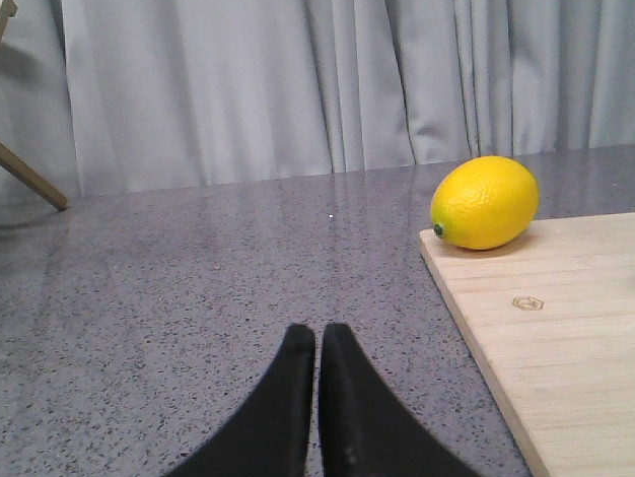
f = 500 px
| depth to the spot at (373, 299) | 0.364 m |
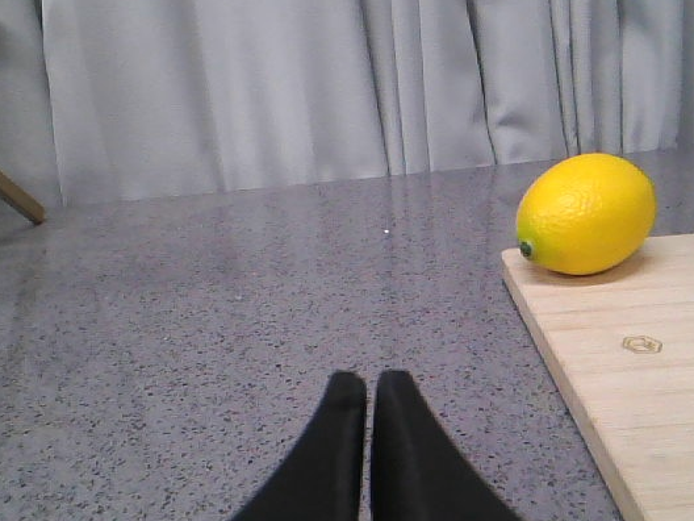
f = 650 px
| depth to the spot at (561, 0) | 0.657 m |
